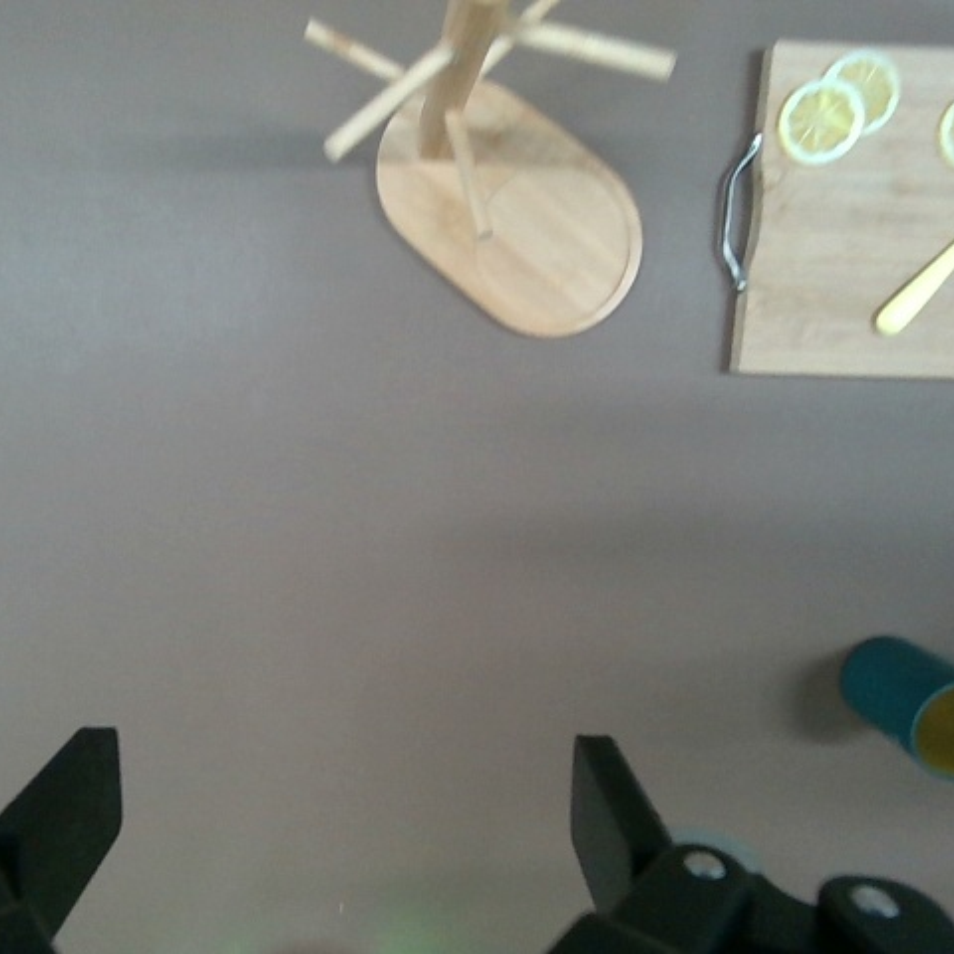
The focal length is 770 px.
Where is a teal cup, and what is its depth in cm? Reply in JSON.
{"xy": [953, 720], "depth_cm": 62.9}
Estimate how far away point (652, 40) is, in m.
0.568
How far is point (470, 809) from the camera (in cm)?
68.3
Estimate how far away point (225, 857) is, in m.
0.685
